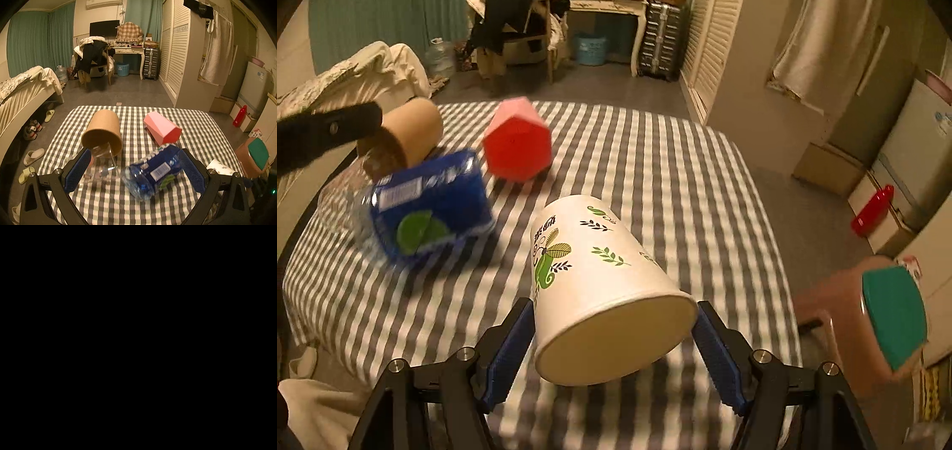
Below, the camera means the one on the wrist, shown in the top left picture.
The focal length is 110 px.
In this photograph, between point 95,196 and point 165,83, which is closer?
point 95,196

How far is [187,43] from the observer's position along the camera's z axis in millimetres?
851

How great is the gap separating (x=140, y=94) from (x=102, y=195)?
5.218 ft

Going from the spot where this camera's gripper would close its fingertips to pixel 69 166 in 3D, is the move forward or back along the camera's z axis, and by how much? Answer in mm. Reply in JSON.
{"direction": "back", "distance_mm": 62}

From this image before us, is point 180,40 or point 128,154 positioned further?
point 180,40

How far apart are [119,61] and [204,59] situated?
2009 mm

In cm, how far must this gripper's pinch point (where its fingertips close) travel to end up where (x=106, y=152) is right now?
6.2

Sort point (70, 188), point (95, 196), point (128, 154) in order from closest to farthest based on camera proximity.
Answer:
point (70, 188)
point (95, 196)
point (128, 154)

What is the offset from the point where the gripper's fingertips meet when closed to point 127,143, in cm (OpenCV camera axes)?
(-1.7, 3.1, 13.8)

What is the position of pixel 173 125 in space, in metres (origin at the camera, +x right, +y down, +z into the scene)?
(0.089, 0.017, 0.231)

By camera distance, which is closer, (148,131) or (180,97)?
(148,131)

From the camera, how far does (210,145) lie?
10.50 inches

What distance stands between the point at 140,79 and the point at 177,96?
1.204 meters

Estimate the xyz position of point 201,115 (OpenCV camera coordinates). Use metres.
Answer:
(0.288, -0.012, 0.391)

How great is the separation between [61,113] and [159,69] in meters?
2.179

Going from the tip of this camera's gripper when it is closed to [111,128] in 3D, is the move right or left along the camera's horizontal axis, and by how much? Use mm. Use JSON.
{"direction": "left", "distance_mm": 44}

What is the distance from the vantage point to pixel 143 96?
1623 mm

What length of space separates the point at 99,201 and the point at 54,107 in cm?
163.3

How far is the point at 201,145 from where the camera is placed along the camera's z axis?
26.9 centimetres

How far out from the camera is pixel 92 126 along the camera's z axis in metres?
0.194

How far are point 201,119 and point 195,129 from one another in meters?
0.082

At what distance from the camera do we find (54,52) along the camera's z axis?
2.090 metres

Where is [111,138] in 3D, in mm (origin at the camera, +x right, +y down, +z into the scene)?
(-51, 43, 224)

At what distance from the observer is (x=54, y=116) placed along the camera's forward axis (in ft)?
3.706

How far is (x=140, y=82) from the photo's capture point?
209.7cm

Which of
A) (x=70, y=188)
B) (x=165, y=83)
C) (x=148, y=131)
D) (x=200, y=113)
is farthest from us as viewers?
(x=165, y=83)

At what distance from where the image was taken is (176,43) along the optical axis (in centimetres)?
126.4
